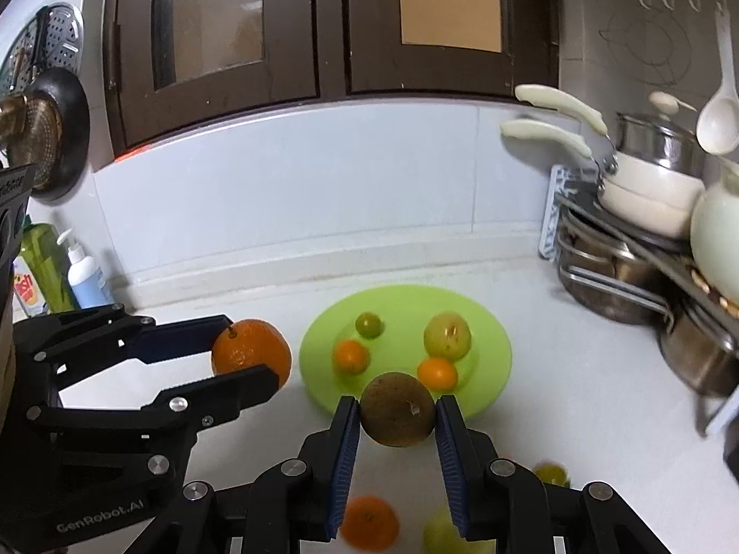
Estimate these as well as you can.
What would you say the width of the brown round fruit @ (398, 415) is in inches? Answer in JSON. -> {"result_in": 1.0}
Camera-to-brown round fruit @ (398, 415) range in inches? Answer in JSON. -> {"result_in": 4.2}
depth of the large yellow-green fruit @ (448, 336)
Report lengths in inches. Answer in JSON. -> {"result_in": 12.3}
